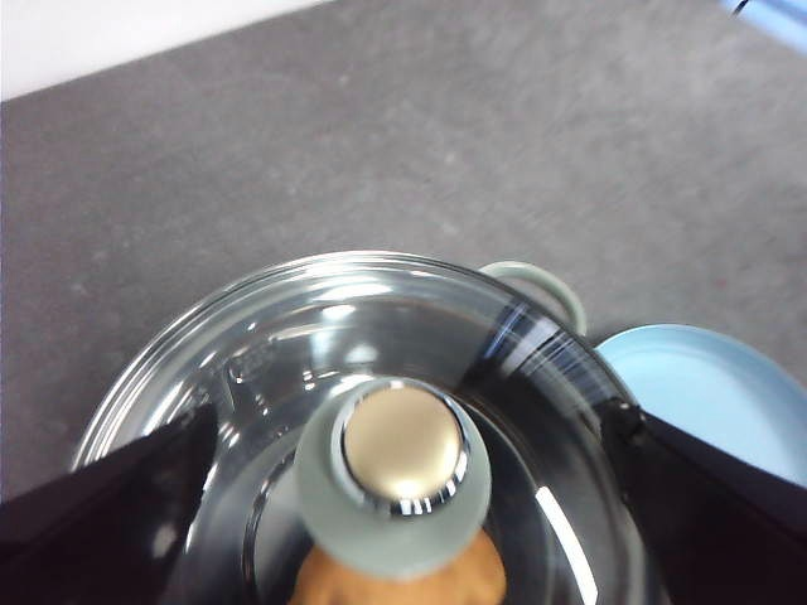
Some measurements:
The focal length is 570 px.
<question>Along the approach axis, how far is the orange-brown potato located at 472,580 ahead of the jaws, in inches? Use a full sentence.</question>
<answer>Projected onto the approach axis, the distance from the fingertips to the orange-brown potato located at 472,580 comes to 3.1 inches.</answer>
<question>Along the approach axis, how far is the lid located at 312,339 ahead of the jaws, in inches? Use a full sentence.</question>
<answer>Projected onto the approach axis, the distance from the fingertips to the lid located at 312,339 comes to 6.0 inches.</answer>
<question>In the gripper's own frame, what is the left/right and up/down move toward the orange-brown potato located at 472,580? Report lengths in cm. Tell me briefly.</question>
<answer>You'd move 2.6 centimeters right and 13.0 centimeters down.</answer>
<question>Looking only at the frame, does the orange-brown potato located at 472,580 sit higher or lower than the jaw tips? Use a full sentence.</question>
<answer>In the frame, the orange-brown potato located at 472,580 appears lower than the jaw tips.</answer>
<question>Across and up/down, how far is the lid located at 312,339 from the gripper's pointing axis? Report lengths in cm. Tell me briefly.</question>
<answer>The gripper should go 5.2 centimeters left and 4.8 centimeters down.</answer>
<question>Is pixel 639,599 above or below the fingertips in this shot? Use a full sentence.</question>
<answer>In the shot, pixel 639,599 is below the fingertips.</answer>
